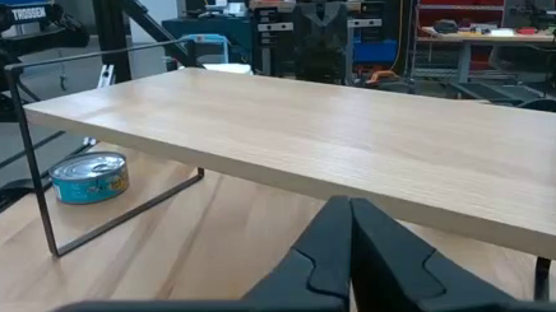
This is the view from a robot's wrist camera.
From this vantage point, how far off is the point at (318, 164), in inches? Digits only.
8.8
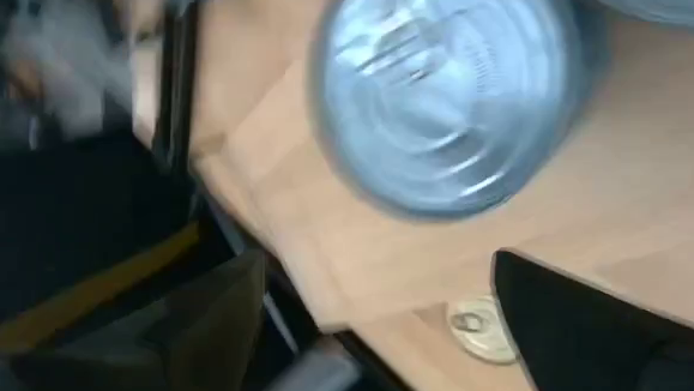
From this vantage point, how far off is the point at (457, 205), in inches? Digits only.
5.1
